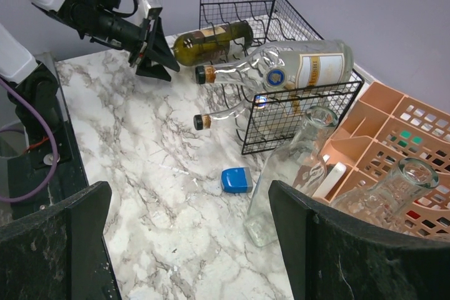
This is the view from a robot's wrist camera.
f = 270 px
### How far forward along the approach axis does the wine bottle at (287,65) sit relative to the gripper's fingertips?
28.7 centimetres

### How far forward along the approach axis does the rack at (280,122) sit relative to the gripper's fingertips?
29.7 centimetres

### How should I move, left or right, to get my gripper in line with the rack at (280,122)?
right

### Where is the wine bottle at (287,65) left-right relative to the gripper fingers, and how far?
right by 14.0 centimetres

